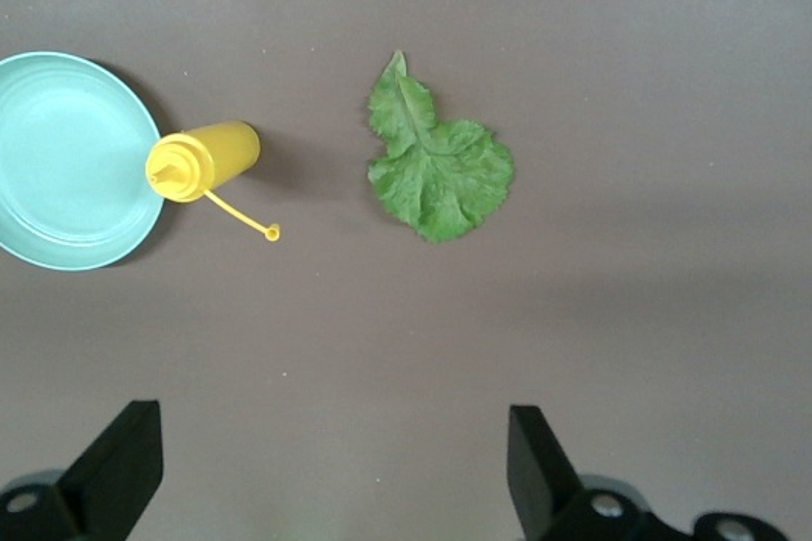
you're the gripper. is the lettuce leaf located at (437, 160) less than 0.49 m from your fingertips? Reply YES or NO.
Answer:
YES
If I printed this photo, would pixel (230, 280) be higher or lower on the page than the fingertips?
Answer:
higher
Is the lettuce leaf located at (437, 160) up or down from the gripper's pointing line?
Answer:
up
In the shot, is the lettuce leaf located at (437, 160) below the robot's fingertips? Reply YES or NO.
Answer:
NO
